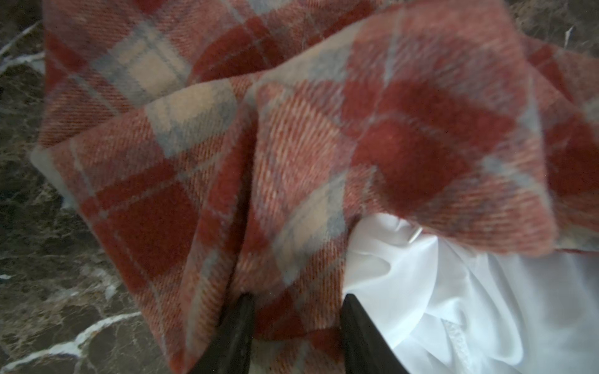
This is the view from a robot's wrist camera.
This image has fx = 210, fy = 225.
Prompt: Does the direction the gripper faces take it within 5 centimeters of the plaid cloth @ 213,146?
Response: No.

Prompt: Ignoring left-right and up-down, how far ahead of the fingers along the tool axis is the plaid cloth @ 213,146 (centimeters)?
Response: Projected onto the approach axis, the distance from the fingertips to the plaid cloth @ 213,146 comes to 5.0 centimeters.

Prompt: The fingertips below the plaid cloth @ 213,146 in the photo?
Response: Yes.

